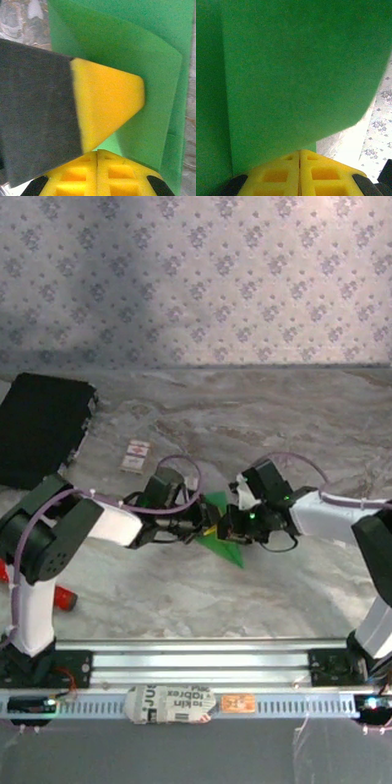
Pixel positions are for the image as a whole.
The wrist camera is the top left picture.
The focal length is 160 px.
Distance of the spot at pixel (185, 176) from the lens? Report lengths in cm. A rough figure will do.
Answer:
around 8 cm
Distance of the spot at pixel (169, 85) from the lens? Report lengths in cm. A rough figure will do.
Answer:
around 8 cm
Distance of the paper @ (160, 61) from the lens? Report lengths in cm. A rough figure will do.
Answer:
around 8 cm
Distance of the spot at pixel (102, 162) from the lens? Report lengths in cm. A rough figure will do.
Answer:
around 7 cm
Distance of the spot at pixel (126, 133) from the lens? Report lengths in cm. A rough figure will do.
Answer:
around 10 cm
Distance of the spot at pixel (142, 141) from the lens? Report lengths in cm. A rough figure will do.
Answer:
around 9 cm
